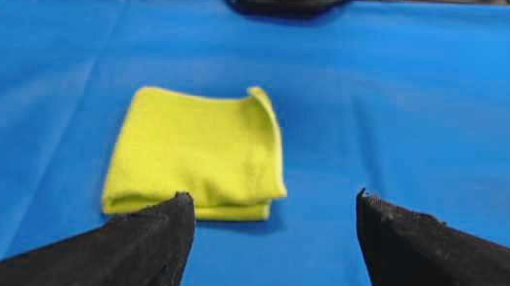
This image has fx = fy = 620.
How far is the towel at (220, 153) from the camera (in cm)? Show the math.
True size: about 14.2 cm
Edges: (113, 153), (281, 153)
Size in the image = 281 - 113 = 168 px
Depth = focal length * true size / size in the image = 620 * 14.2 / 168 = 52.4 cm
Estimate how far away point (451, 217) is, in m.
0.52
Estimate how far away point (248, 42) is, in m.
0.73
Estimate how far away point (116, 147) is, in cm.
53.0
